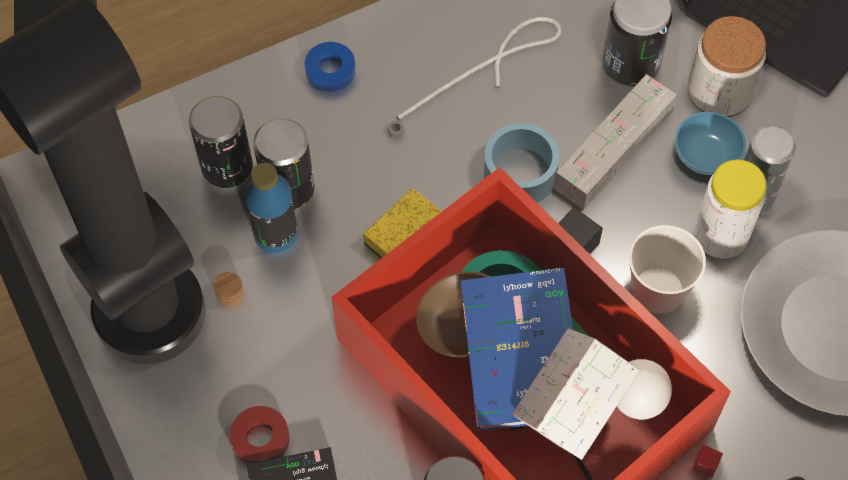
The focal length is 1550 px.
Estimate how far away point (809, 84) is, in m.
2.026
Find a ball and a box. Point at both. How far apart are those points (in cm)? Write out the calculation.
Ball: at (646, 391), depth ≈ 169.3 cm
Box: at (576, 392), depth ≈ 164.6 cm
Difference across the image ≈ 8.1 cm
Depth difference = 169.3 − 164.6 = 4.7 cm
Straight-line distance = √(difference across the image² + depth difference²) = √(8.1² + 4.7²) = 9.4 cm
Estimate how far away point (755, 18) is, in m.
2.071
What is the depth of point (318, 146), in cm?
200.0
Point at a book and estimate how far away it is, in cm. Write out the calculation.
Pixel: (511, 337)
Opposite edges: (469, 355), (556, 345)
Apparent span = √((556 − 469)² + (355 − 345)²) = 88 px
Physical span ≈ 9.9 cm
Distance = focal length × physical span ÷ apparent span = 1550 × 9.9 ÷ 88 = 174.4 cm
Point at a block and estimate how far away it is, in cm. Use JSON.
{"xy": [707, 461], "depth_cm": 177.7}
